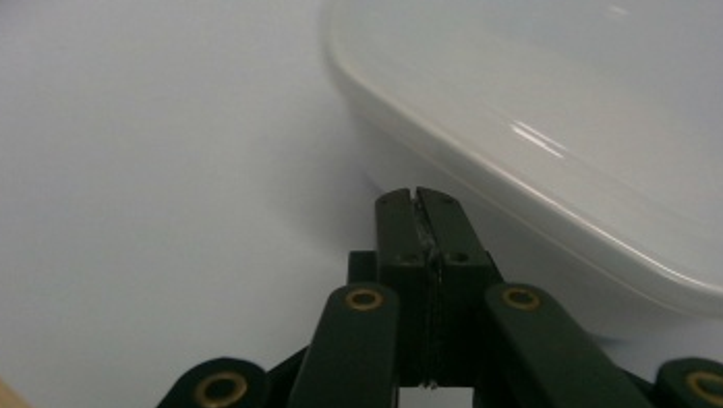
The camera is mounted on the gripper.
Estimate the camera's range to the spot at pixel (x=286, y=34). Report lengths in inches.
The z-distance from the camera to the spot at pixel (x=286, y=34) is 8.1 in.
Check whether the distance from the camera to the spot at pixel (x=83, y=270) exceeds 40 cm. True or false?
false
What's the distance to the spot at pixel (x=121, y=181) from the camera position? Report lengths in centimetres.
Relative to the camera, the spot at pixel (x=121, y=181) sits at a depth of 18.2 cm.
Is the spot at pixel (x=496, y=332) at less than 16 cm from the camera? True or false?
true
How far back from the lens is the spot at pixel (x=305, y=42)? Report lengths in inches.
The spot at pixel (x=305, y=42) sits 7.9 in from the camera.
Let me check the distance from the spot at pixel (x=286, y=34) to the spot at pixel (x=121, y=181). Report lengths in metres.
Between the spot at pixel (x=286, y=34) and the spot at pixel (x=121, y=181), the distance is 0.095 m.
